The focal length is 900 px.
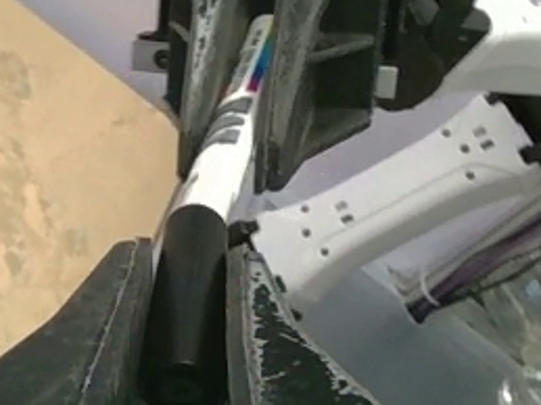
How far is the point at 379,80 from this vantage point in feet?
0.840

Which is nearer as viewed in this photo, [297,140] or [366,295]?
[297,140]

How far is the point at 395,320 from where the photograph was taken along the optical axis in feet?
3.193

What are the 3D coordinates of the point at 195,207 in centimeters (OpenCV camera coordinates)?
(-1.3, 0.1, 15.4)

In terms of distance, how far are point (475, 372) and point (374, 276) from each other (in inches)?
5.94

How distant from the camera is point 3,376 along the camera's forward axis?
9.2 centimetres

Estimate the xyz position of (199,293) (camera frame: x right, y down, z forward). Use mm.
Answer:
(-11, 13, 136)

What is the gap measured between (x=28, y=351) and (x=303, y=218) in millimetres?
538

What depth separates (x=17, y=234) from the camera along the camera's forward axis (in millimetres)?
708

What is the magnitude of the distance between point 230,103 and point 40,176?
0.598 metres

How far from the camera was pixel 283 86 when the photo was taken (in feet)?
0.639

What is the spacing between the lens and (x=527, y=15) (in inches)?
17.35

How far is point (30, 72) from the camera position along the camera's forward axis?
0.822m

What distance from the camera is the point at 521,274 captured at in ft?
3.185

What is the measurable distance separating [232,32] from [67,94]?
662 millimetres

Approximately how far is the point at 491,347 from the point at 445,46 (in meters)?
0.718

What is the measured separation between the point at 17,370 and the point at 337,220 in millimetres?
542

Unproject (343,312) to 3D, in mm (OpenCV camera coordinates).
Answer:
(72, 107, 918)

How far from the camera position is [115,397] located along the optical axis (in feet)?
0.319
